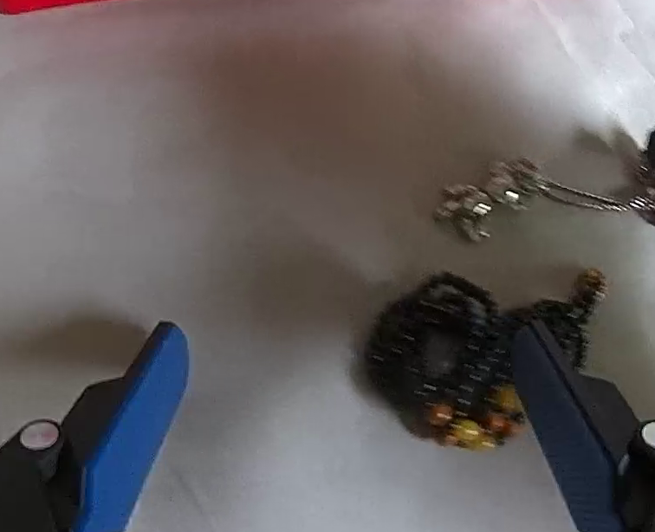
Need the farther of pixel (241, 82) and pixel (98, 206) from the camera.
pixel (241, 82)
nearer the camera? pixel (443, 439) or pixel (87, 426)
pixel (87, 426)
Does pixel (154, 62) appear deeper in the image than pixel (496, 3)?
no
